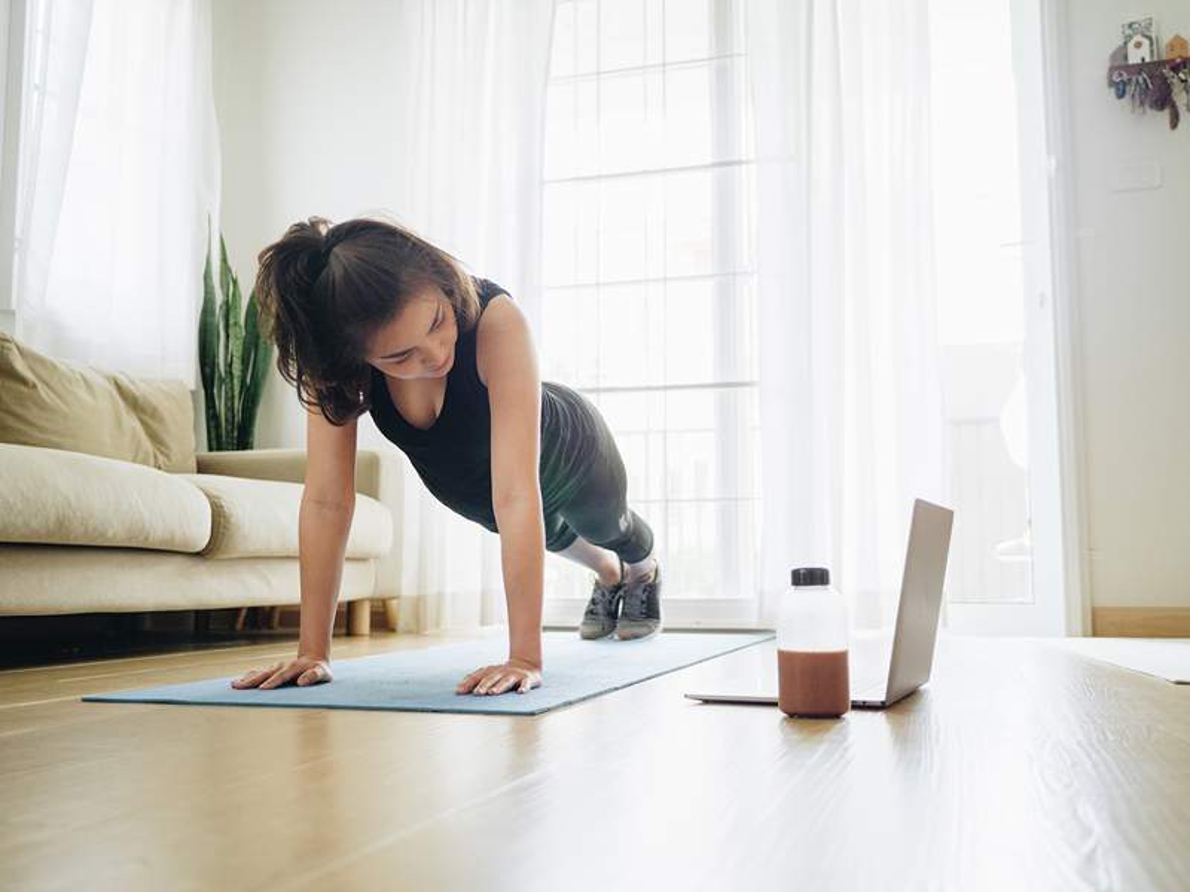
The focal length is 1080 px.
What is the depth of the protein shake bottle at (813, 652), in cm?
119.5
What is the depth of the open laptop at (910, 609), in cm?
134.3
